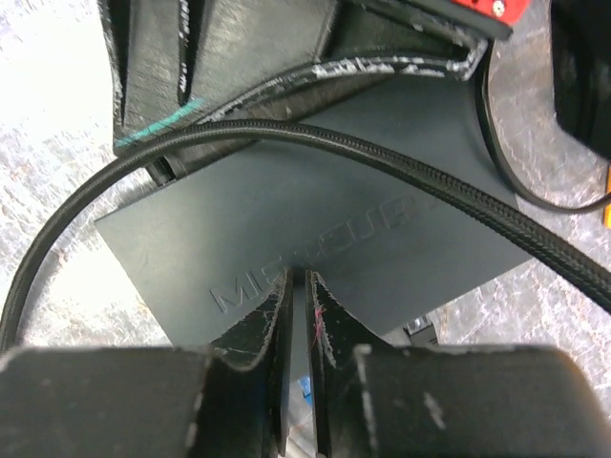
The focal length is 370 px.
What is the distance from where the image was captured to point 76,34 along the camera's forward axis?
5.70 inches

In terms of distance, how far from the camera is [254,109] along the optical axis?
0.16 metres

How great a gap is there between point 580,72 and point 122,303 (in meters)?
0.19

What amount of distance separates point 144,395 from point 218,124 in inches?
4.14

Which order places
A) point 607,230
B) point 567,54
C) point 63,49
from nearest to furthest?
point 567,54 < point 63,49 < point 607,230

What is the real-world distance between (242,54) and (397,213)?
3.37 inches

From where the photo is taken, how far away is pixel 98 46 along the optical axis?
0.481ft

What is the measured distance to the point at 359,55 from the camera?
97 mm

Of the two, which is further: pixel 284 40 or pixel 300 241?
pixel 300 241

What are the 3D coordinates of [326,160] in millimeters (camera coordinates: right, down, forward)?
(9, -27, 146)

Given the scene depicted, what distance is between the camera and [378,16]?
96mm

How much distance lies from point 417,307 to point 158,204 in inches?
4.58

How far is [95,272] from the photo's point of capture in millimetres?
165

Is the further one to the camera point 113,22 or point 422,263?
point 422,263

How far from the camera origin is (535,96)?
179 millimetres

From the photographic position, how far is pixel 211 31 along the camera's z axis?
0.356 feet

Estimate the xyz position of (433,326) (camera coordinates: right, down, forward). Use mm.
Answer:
(63, 47, 181)
